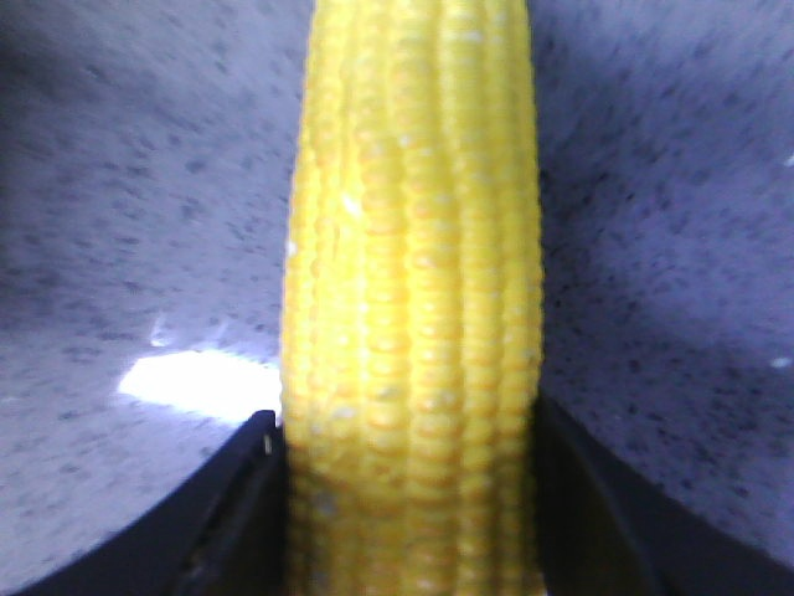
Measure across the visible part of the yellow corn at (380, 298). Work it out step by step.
Actual size: about 4.1 cm
Endpoints: (285, 298), (540, 298)
Size in pixels = 540 - 285 = 255 px
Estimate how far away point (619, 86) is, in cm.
16.6
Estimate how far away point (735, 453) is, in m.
0.164
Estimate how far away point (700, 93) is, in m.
0.165
